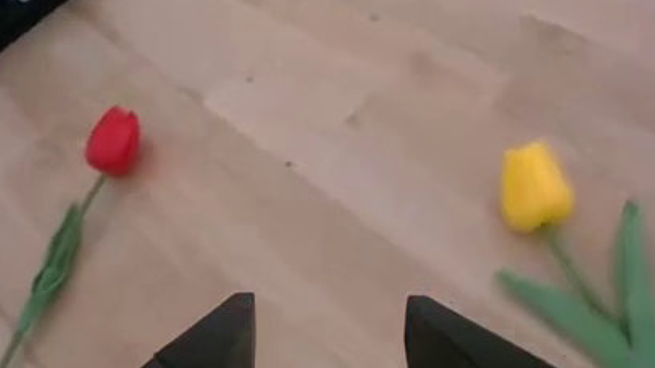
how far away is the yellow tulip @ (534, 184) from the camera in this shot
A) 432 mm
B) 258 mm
B
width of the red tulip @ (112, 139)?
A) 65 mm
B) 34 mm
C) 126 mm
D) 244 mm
B
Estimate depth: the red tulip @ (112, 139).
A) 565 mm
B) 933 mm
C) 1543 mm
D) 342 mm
D
